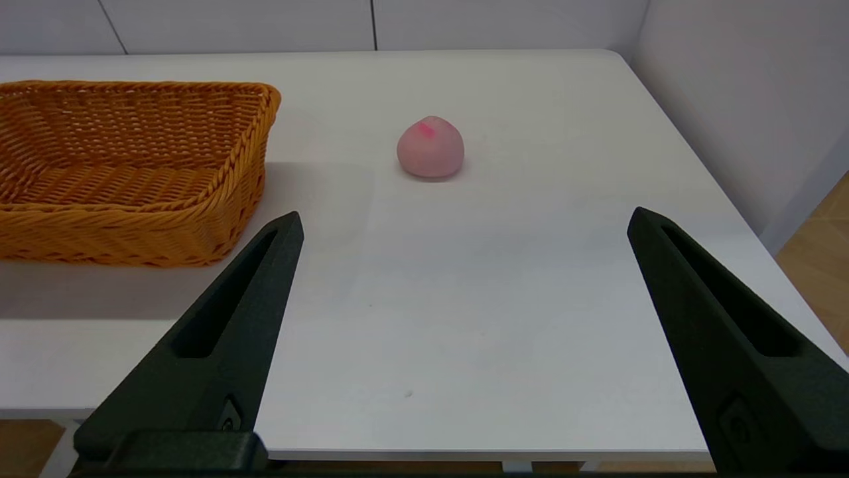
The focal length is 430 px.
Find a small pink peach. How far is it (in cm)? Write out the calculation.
Position in the image: (430, 147)
Edge pixels: (396, 148), (464, 148)
Apparent size = 464 - 396 = 68 px
True size ≈ 6.5 cm
Distance from the camera = focal length · true size / apparent size = 430 · 6.5 / 68 = 41.1 cm
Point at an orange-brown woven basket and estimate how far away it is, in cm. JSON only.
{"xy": [132, 169], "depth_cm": 44.3}
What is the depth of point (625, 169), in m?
0.426
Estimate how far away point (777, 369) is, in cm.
7.2
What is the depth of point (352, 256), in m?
0.353
